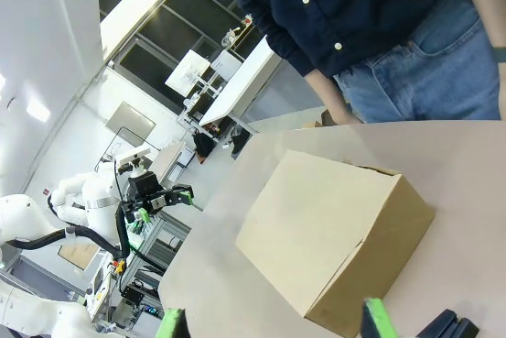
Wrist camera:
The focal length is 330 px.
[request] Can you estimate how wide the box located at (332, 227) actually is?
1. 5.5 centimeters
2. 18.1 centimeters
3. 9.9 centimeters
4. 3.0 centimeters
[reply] 2
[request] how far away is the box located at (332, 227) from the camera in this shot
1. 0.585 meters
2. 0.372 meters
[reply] 2
